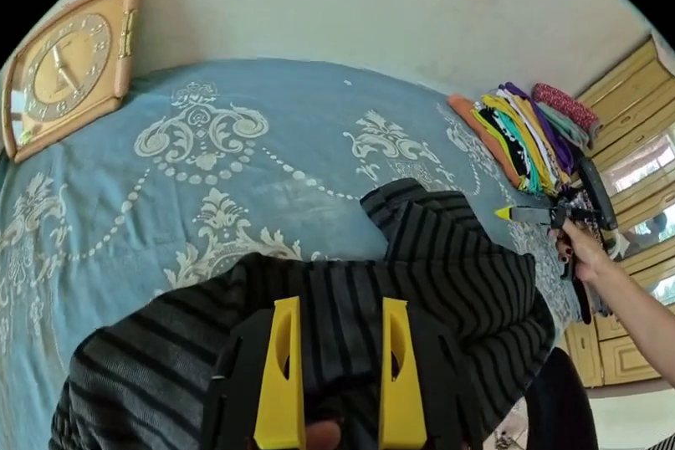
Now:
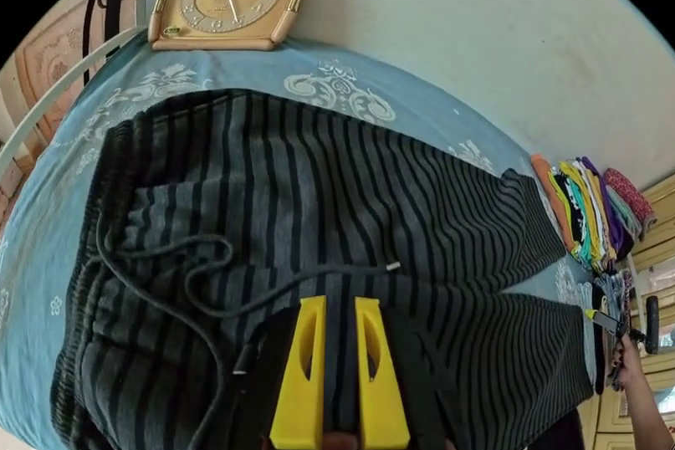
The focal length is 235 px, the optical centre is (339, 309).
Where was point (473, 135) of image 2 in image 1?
[374, 103]
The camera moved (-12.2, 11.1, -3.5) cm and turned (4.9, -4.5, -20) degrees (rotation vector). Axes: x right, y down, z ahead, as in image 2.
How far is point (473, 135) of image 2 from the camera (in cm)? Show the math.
Match in image 1: (374, 103)
Lens distortion: too large to triangulate
Depth ≈ 58.9 cm
